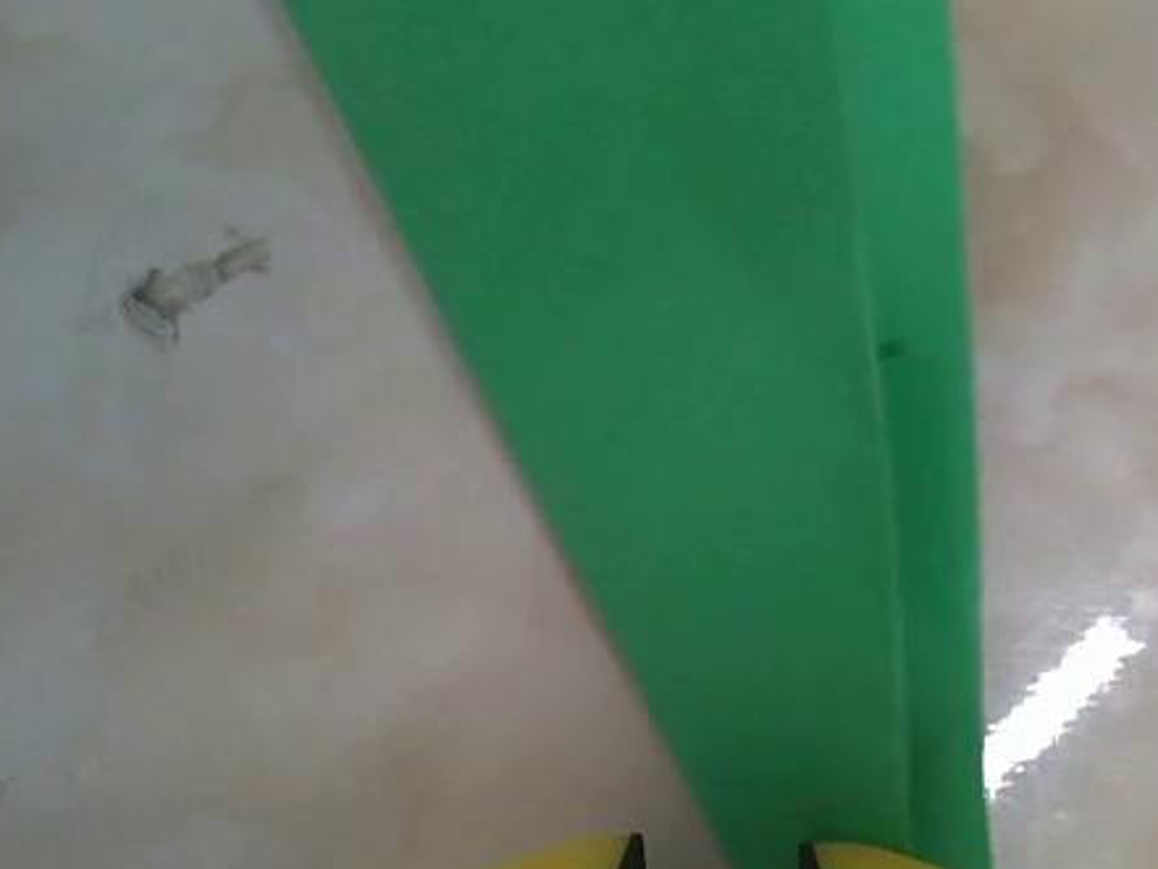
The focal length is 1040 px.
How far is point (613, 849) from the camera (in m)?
0.086
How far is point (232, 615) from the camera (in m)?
0.095
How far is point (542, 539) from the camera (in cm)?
9.8
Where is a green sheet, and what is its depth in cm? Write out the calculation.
Pixel: (670, 227)
Edge pixels: (503, 425), (957, 195)
Size in the image = sqrt((957 - 503)^2 + (425 - 195)^2) = 509 px
Real size ≈ 4.8 cm
Depth = focal length * real size / size in the image = 1040 * 4.8 / 509 = 9.8 cm
